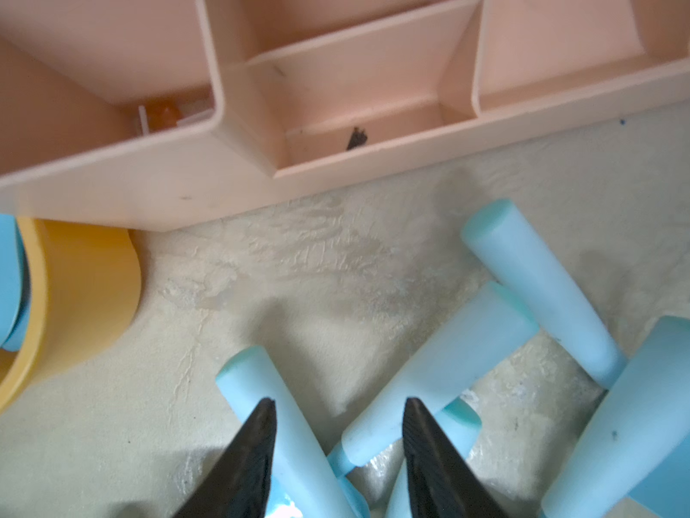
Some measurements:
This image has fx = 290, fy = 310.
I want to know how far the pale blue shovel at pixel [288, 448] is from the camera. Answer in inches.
5.2
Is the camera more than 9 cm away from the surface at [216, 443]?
yes
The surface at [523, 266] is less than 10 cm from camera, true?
no
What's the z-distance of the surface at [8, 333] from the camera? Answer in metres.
0.131
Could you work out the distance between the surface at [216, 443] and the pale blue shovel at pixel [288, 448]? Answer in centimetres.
5.9
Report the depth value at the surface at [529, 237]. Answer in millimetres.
131
